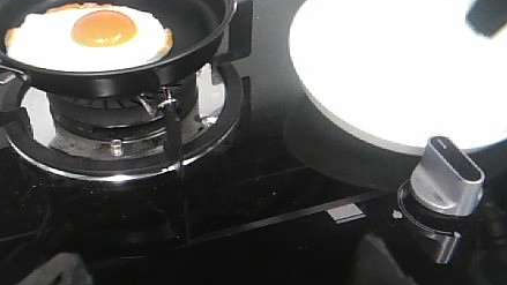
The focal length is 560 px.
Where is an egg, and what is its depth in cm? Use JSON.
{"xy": [81, 36], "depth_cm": 37.0}
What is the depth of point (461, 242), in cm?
33.1
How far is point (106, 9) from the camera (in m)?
0.392
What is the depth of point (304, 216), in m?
0.349
